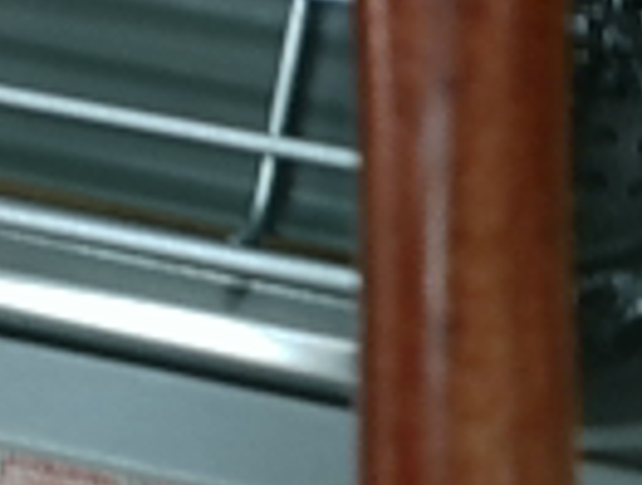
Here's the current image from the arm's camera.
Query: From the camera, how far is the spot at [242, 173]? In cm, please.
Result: 28.1 cm.
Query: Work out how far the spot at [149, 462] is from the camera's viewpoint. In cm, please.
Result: 20.7 cm.
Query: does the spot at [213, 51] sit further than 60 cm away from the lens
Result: No.
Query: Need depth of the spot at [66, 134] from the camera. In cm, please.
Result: 28.4 cm.
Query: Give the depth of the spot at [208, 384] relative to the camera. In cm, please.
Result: 20.5 cm.
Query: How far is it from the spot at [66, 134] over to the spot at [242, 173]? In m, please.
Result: 0.035 m.
